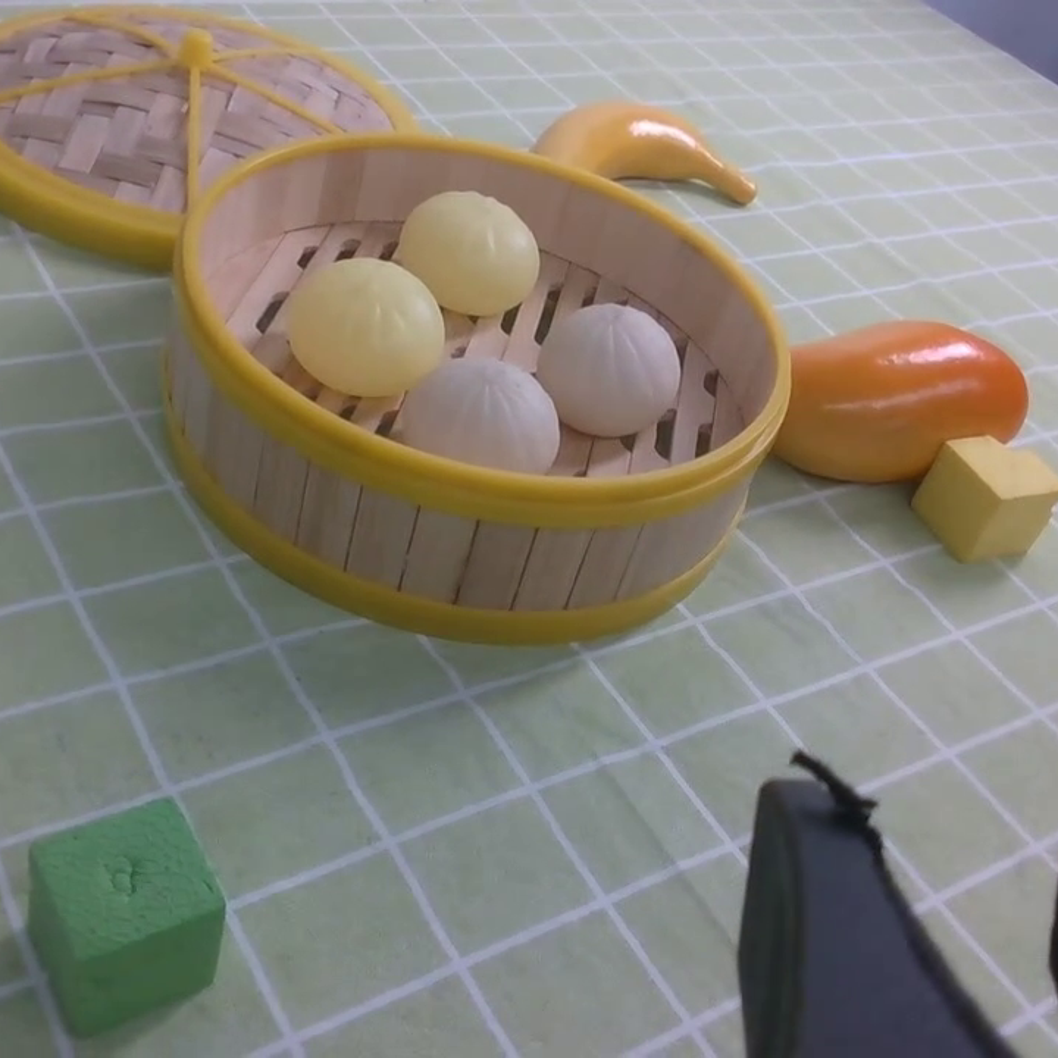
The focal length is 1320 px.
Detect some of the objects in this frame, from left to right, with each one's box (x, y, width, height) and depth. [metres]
green block: [28, 798, 198, 238]; 0.295 m
bamboo steamer basket: [165, 134, 626, 511]; 0.402 m
yellow bun: [287, 259, 158, 138]; 0.451 m
yellow bun: [395, 191, 146, 125]; 0.511 m
yellow toy banana: [532, 100, 225, 106]; 0.672 m
orange toy vegetable: [774, 320, 255, 163]; 0.510 m

